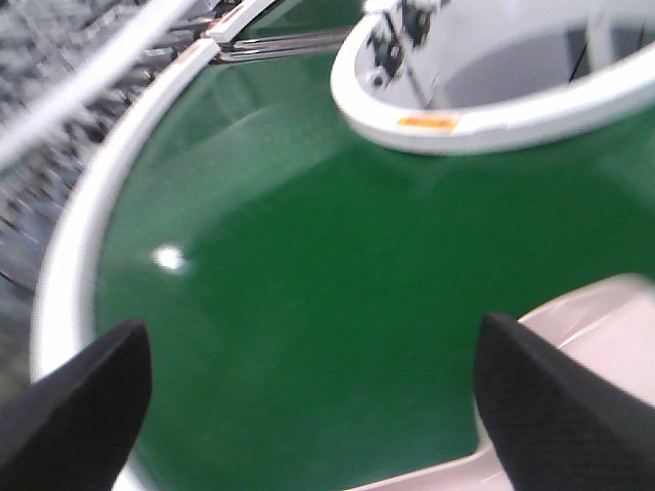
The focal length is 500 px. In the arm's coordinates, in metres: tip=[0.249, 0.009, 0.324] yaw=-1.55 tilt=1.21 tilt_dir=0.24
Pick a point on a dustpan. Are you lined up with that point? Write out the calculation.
Dustpan: at (603, 317)
Where the gripper would land, going straight down: below the picture
Error right in the picture ≈ 0.089 m
Error up in the picture ≈ 0.163 m
Picture right, in the arm's axes = (cos(yaw), sin(yaw)) = (cos(-1.55), sin(-1.55)) = (0.021, -1.000)
Picture up, in the arm's axes = (-sin(yaw), cos(yaw)) = (1.000, 0.021)
Move = error right · picture right + error up · picture up = 0.089 · (0.021, -1.000) + 0.163 · (1.000, 0.021) = (0.165, -0.086) m
Target = tip + move = (0.249, 0.009) + (0.165, -0.086) = (0.414, -0.077) m
Length of the move = √(0.165² + (-0.086)²) = 0.186 m
Lined up (within 0.02 m)? 0.186 ≥ 0.02, so no
